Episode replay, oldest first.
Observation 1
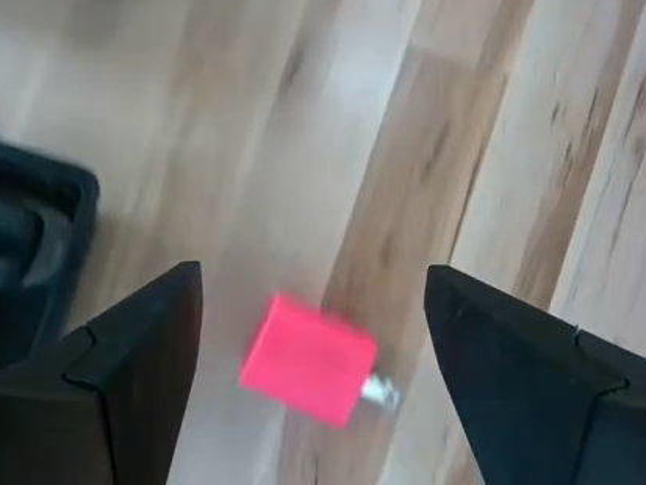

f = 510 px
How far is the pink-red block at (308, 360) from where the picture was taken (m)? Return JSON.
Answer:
{"estimate_m": 0.169}
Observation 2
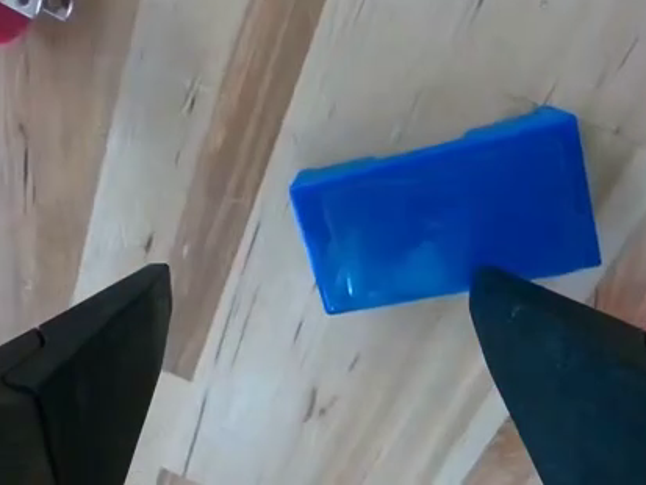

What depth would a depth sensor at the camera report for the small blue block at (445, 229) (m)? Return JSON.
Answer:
{"estimate_m": 0.111}
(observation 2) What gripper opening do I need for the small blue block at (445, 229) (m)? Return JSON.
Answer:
{"estimate_m": 0.034}
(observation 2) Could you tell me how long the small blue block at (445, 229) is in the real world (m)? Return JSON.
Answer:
{"estimate_m": 0.061}
